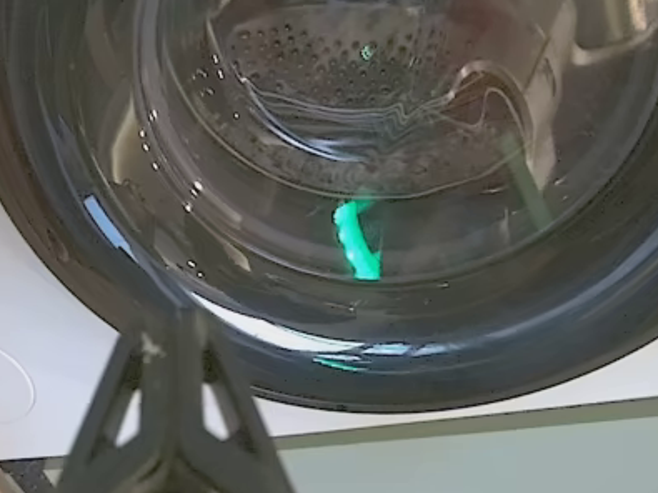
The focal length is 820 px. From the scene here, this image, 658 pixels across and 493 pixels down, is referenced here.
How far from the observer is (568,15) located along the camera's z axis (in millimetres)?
456

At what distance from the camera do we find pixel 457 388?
562 mm

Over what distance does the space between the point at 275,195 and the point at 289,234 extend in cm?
2.7

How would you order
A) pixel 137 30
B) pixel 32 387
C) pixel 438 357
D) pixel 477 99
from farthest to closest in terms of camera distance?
pixel 32 387 → pixel 438 357 → pixel 477 99 → pixel 137 30

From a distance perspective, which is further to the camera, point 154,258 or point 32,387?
point 32,387

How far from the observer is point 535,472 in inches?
27.78

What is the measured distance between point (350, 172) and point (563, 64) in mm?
136

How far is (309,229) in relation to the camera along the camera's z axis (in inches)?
21.03

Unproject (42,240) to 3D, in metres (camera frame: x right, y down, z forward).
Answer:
(-0.181, -0.003, 0.495)

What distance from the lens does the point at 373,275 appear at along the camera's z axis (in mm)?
543

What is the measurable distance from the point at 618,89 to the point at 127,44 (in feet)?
0.897

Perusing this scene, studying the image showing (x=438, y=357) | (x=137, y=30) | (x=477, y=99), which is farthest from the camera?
(x=438, y=357)

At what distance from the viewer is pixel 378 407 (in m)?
0.572

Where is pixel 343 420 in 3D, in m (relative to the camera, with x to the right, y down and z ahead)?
(0.010, 0.135, 0.643)

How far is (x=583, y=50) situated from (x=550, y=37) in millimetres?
19

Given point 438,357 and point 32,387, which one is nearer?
point 438,357

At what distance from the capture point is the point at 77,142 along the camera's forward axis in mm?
465

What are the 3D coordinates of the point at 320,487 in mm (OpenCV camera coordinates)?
(-9, 212, 729)

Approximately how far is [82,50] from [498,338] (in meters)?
0.315

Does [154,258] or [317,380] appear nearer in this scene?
[154,258]

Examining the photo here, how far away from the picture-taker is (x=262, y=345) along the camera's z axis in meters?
0.550

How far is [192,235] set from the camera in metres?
0.516

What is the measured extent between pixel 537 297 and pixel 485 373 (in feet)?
0.202
